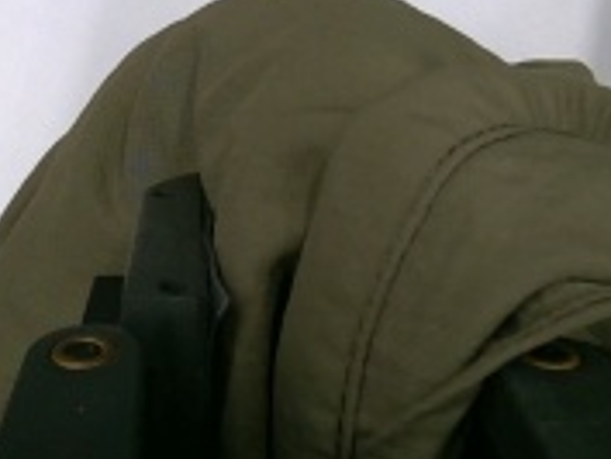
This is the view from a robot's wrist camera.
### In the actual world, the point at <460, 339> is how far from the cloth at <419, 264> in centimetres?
0.9 cm

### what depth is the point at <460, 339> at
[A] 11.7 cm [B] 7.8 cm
[B]

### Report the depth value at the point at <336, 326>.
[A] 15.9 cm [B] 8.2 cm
[B]

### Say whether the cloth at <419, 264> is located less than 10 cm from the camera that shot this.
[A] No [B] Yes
[B]

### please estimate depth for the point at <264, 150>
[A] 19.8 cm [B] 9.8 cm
[B]

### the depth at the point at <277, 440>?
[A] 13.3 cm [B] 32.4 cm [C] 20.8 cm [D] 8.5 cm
[D]

